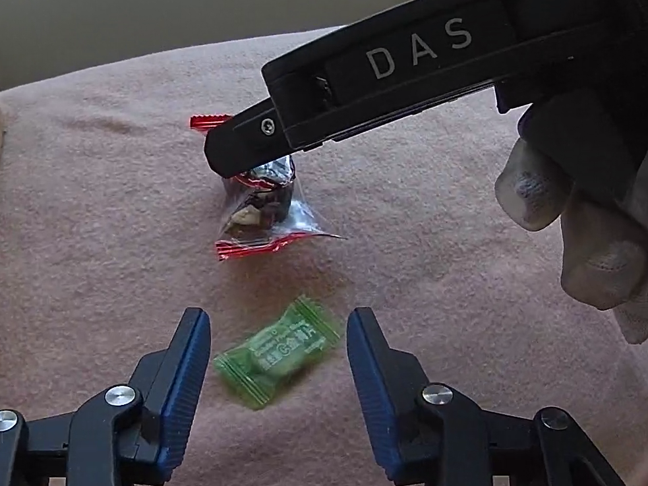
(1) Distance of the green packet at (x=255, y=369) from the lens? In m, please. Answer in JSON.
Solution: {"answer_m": 0.142}
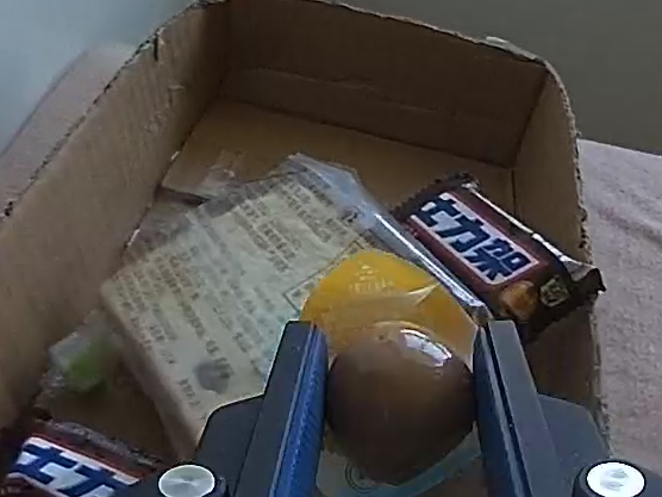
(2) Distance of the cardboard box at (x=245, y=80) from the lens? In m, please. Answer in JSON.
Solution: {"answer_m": 0.357}
